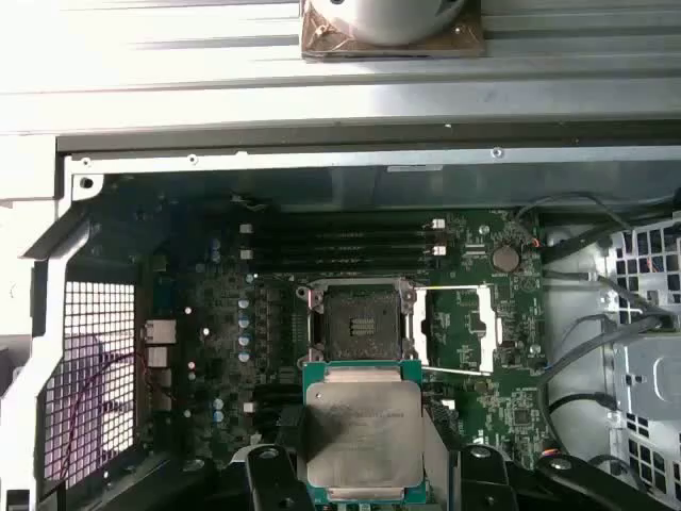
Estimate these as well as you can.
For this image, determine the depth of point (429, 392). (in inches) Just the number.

12.6

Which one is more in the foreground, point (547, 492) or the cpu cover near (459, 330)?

point (547, 492)

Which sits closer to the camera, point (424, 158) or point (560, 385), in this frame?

point (424, 158)

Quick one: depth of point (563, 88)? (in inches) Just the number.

14.4

